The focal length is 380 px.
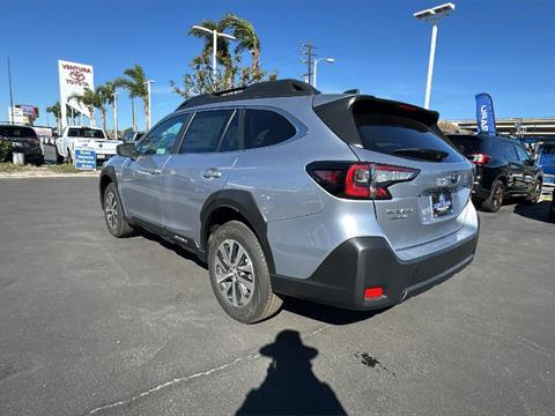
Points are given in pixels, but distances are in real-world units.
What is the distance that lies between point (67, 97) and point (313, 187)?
47481 mm

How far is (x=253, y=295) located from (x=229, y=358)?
48 cm

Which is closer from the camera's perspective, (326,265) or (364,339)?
(326,265)

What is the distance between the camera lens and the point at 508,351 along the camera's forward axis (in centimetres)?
276

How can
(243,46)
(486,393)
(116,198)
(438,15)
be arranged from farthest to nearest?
(243,46) → (438,15) → (116,198) → (486,393)

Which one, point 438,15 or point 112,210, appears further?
point 438,15

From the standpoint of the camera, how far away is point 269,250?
2.67 meters

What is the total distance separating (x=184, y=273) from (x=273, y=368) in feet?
6.40

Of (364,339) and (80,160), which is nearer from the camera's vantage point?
(364,339)

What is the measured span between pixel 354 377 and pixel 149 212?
9.37ft

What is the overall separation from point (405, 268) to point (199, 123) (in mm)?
2405

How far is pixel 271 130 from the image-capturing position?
9.55ft

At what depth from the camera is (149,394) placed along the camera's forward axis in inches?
88.2

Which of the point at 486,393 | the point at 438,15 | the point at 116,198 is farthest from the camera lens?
the point at 438,15

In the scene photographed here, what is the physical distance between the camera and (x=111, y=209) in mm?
5505

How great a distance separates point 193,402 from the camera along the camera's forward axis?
85.7 inches

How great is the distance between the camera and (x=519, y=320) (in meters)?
3.27

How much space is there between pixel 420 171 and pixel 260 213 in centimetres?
111

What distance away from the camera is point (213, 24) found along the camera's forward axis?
808 inches

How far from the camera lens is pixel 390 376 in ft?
8.05

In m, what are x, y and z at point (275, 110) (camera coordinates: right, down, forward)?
(-0.01, -0.75, 2.94)

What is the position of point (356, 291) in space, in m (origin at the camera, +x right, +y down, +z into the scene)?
(0.47, 0.50, 2.28)

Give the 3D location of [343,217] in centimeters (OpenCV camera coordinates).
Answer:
(40, 6, 227)
